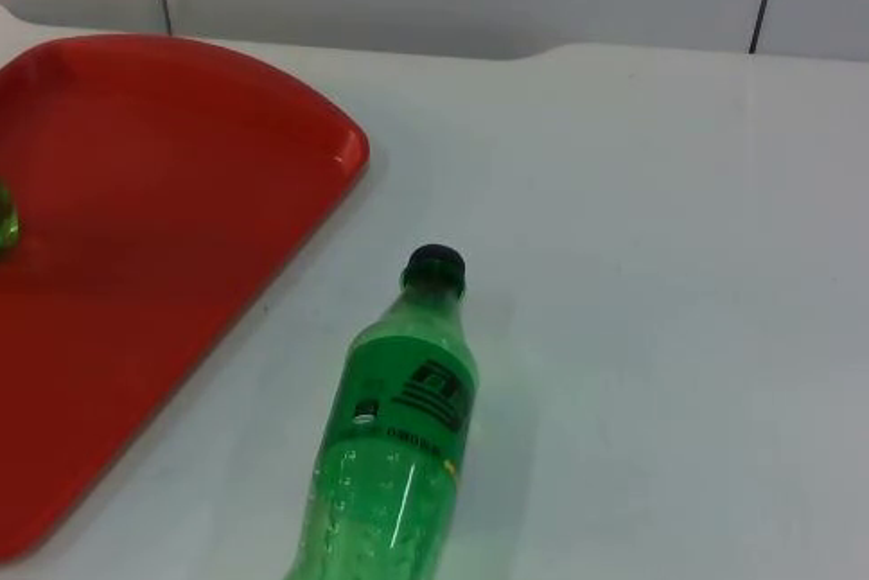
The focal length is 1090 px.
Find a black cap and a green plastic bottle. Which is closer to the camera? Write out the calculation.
Black cap: pixel (437, 266), depth: about 53.0 cm
Green plastic bottle: pixel (381, 485), depth: about 42.6 cm
Comparison: 42.6 < 53.0
Closer: green plastic bottle
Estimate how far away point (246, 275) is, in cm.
58.7
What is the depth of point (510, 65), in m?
0.71
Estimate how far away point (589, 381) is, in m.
0.53
